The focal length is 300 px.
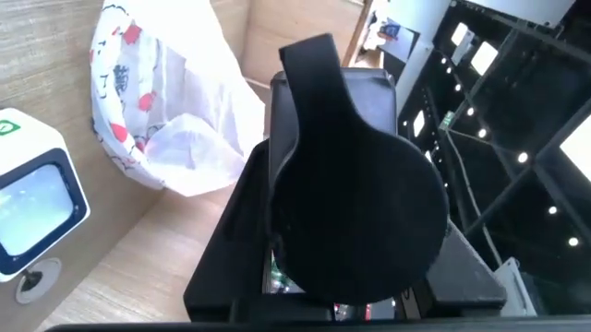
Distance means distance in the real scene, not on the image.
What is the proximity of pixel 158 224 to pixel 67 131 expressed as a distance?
0.876ft

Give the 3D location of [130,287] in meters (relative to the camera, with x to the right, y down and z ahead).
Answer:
(-0.251, 0.189, 0.458)

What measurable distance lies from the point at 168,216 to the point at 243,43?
1.422ft

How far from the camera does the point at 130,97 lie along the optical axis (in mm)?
422

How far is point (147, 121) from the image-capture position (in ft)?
1.563

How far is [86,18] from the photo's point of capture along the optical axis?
0.297 m

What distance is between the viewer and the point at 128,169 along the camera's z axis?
44.1cm

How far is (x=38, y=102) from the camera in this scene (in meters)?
0.284

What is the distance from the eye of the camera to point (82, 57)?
0.312 m

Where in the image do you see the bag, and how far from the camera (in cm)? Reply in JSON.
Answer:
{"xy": [175, 120], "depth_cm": 53.6}

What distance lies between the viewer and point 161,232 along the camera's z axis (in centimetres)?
54.1

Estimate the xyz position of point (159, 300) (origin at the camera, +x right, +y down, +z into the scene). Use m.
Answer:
(-0.205, 0.207, 0.454)

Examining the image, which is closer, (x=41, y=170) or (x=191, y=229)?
(x=41, y=170)

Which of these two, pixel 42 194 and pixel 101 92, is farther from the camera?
pixel 101 92

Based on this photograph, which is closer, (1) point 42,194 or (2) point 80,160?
(1) point 42,194

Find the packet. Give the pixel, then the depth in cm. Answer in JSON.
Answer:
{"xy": [189, 143], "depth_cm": 55.9}

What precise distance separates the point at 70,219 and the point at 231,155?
0.966 feet

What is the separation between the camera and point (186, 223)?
1.876 ft

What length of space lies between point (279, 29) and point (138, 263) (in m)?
0.575
